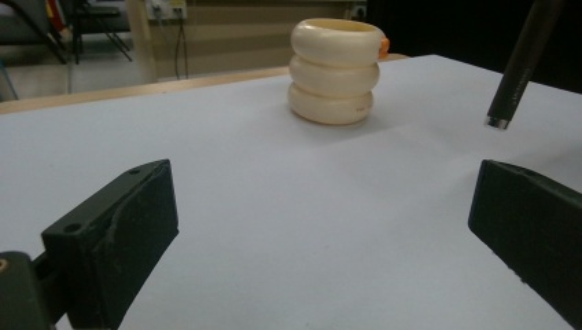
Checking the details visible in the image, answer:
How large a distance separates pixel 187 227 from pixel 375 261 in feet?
0.407

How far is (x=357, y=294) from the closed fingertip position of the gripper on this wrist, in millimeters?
93

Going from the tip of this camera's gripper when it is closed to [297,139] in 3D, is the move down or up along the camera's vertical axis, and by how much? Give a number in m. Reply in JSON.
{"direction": "up", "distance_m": 0.029}

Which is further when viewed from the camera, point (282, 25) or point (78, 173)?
point (282, 25)

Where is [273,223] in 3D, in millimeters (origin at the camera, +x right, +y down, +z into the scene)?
(-12, 40, 207)

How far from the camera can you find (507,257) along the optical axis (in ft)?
0.267

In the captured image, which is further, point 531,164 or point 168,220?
point 531,164

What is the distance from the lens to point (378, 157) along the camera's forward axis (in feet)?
0.950

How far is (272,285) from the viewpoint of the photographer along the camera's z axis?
168mm

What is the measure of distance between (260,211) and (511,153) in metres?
0.278

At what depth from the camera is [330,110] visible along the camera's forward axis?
32.4 cm

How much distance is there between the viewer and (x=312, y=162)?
27.4cm

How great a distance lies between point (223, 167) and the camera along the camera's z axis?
0.259 meters

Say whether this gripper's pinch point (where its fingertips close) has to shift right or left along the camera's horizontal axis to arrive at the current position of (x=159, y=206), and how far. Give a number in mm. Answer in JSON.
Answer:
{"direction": "left", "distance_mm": 46}

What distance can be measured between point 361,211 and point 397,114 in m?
0.202

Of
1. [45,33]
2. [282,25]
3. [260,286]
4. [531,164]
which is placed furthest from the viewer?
[45,33]

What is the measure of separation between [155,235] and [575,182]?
0.359 m

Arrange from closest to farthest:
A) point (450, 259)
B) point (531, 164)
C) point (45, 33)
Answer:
point (450, 259) → point (531, 164) → point (45, 33)

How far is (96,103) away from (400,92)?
40.8 cm

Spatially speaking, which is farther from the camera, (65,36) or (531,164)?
(65,36)

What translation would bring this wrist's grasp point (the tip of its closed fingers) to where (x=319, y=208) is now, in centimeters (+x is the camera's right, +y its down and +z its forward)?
(1.1, 3.0, 11.2)

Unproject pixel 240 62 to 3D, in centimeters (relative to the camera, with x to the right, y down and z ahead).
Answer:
(-27.6, -56.4, 163.4)

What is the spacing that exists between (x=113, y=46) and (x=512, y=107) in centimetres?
376.8

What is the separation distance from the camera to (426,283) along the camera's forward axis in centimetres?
17.5

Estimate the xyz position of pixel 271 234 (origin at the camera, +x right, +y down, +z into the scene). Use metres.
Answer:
(-0.013, 0.046, 0.199)

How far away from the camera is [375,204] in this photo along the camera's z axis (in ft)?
0.761

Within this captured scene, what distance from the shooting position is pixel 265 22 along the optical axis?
62.89 inches
